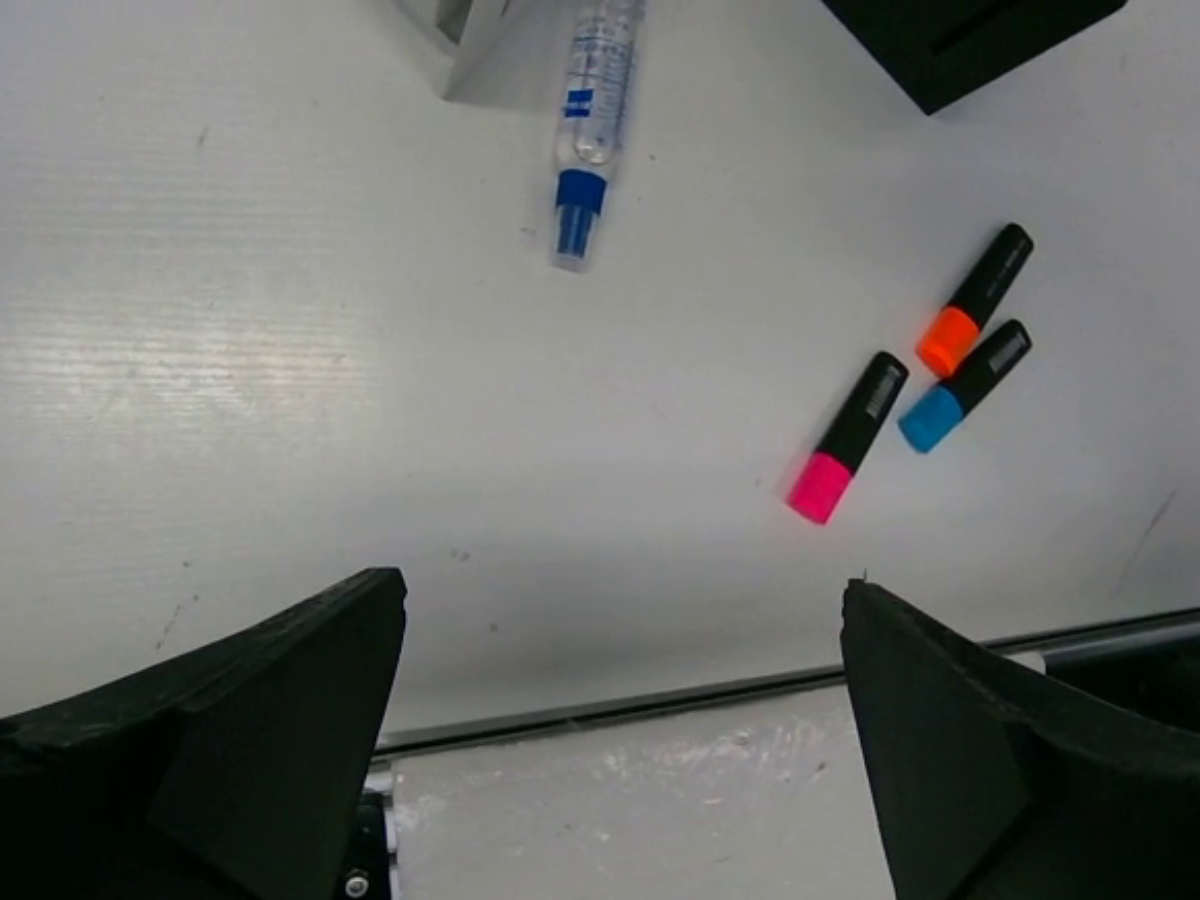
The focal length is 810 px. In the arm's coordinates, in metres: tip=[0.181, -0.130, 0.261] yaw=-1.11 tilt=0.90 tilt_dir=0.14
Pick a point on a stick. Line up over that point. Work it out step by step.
Stick: pixel (591, 106)
Where the gripper would land: (442, 513)
Error right in the picture ~ 0.062 m
Error up in the picture ~ 0.188 m
Picture right, in the arm's axes = (cos(yaw), sin(yaw)) = (cos(-1.11), sin(-1.11)) = (0.445, -0.896)
Picture up, in the arm's axes = (-sin(yaw), cos(yaw)) = (0.896, 0.445)
Move = error right * picture right + error up * picture up = 0.062 * (0.445, -0.896) + 0.188 * (0.896, 0.445) = (0.196, 0.028) m
New position = tip + move = (0.181, -0.130) + (0.196, 0.028) = (0.377, -0.102) m
Length of the move = sqrt(0.196**2 + 0.028**2) = 0.198 m
Lined up to begin with (within 0.02 m)? 0.198 >= 0.02, so no
